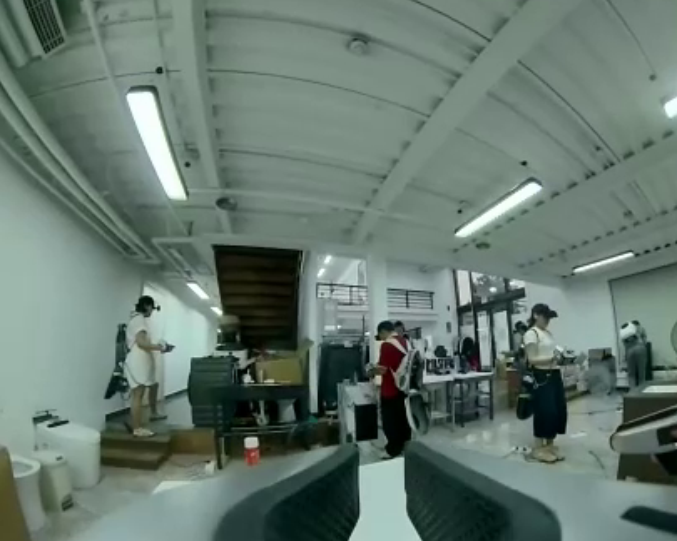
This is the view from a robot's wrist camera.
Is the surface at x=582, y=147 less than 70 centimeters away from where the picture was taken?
no
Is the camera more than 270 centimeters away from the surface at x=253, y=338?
yes
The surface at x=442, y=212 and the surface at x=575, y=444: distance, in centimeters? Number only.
317
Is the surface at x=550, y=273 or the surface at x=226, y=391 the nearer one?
surface at x=226, y=391
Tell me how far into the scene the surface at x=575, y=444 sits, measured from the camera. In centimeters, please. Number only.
154
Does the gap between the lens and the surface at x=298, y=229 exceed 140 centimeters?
yes
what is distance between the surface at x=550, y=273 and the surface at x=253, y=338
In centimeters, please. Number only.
602
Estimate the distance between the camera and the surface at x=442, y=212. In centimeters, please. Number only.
304
